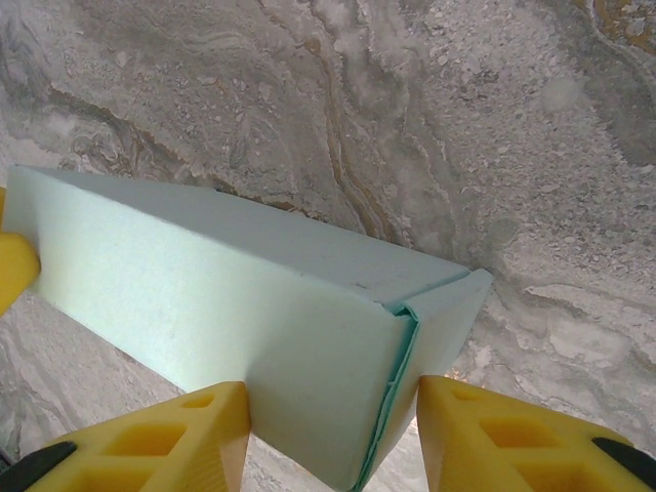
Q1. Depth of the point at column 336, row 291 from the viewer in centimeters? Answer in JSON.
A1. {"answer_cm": 8}

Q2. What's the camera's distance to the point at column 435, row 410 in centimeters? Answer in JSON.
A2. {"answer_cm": 8}

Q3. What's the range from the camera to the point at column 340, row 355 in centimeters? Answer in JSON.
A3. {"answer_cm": 8}

